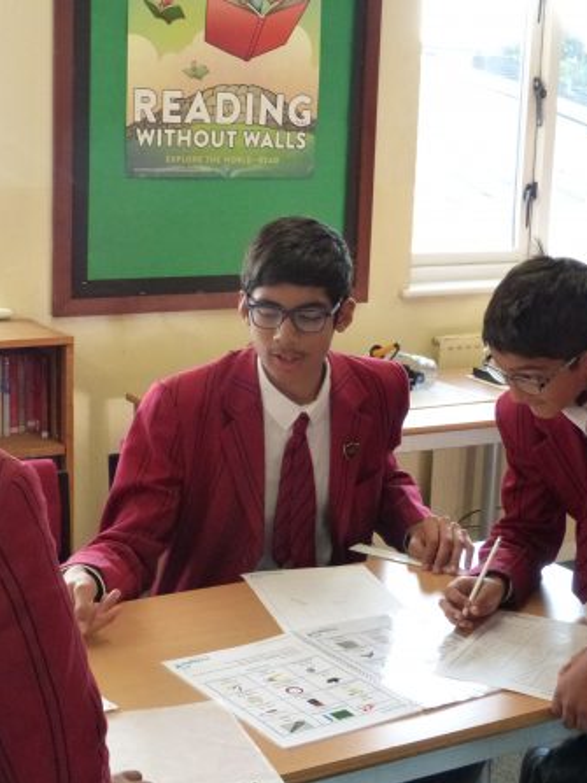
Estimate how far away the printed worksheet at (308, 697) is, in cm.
163.4
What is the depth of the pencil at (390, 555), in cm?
216.6
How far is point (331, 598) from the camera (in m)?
1.974
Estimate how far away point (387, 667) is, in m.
1.773
